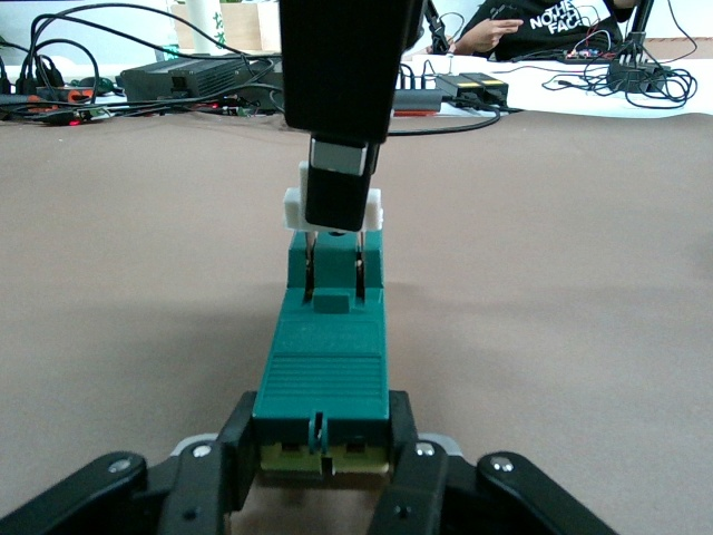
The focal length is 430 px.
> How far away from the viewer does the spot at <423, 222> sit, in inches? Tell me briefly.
The spot at <423, 222> has a depth from the camera of 12.4 in.
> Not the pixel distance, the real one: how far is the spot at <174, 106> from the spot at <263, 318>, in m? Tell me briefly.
The straight-line distance between the spot at <174, 106> and the spot at <263, 318> is 0.529 m.
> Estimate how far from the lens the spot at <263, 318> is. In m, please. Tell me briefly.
From the lens, the spot at <263, 318> is about 0.223 m away.
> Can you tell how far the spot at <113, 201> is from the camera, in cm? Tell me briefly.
Seen from the camera, the spot at <113, 201> lies at a depth of 35.9 cm.
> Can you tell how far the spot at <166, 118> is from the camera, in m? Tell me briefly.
The estimated depth of the spot at <166, 118> from the camera is 0.611 m.
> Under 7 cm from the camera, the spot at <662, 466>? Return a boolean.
false
